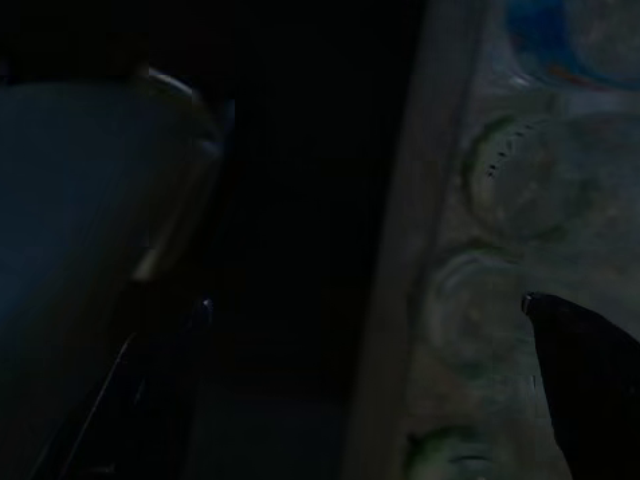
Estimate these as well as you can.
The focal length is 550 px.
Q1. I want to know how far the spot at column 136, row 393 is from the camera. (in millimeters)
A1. About 78 mm.

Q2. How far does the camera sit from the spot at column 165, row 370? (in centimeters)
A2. I'd estimate 8.6 cm.

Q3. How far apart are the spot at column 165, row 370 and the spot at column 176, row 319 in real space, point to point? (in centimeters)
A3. 1.3 cm or so.

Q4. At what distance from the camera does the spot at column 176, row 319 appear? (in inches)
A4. Depth: 3.8 in.

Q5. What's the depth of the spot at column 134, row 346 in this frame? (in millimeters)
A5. About 88 mm.

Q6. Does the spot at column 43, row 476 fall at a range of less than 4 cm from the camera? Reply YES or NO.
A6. NO

